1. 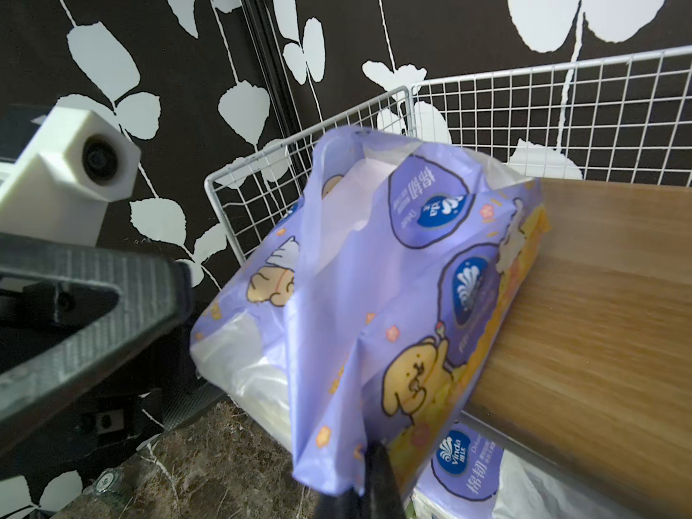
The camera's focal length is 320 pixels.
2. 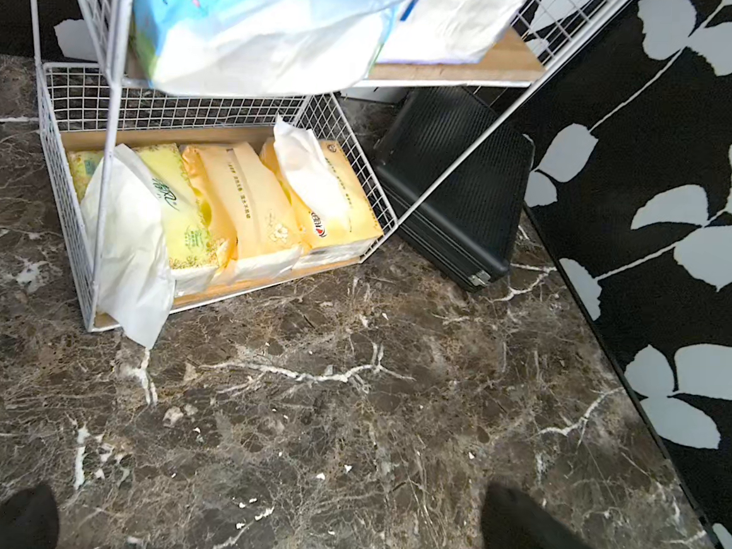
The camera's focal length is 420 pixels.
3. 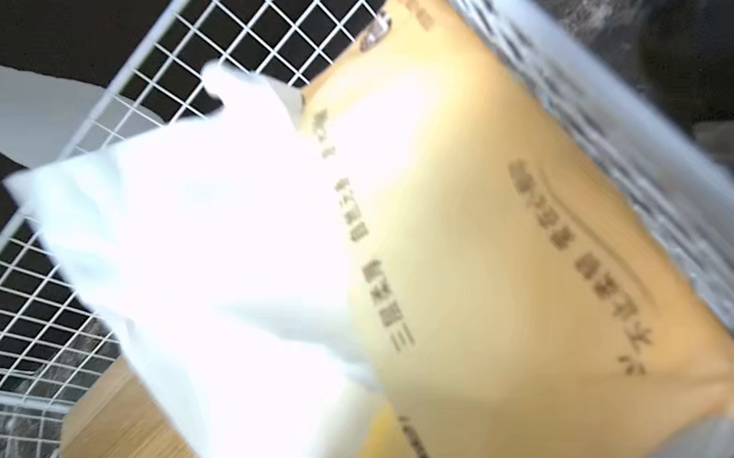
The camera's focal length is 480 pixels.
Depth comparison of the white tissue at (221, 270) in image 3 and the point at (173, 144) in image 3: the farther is the point at (173, 144) in image 3.
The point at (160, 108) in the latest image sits 30.6 centimeters from the camera.
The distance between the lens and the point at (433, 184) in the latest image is 8.8 centimeters.
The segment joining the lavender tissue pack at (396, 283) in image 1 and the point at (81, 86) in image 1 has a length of 61.8 centimeters.
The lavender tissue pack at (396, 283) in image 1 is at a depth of 9.9 centimeters.
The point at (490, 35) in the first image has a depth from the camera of 32.8 centimeters.
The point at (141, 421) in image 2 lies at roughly 30.4 centimeters from the camera.
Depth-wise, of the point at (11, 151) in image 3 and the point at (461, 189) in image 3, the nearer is the point at (461, 189) in image 3.
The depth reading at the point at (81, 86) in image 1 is 49.6 centimeters.
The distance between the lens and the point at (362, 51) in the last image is 12.1 centimeters.
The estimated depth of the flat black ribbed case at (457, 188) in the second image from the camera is 57.2 centimeters.
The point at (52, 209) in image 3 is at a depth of 13.1 centimeters.
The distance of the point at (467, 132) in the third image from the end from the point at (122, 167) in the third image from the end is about 36.5 centimeters.
